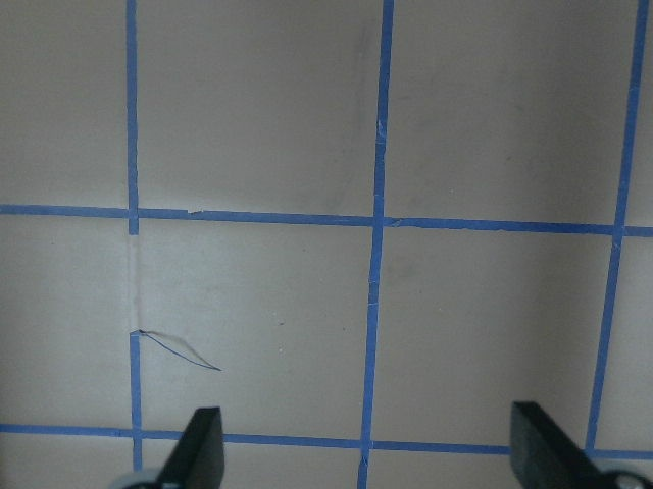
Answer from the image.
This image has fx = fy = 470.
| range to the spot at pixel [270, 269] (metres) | 0.484 |
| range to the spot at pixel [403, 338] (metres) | 0.493 |
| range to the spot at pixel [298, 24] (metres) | 0.449 |
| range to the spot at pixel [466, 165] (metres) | 0.465 |
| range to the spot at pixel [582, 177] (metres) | 0.465 |
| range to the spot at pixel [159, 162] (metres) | 0.470 |
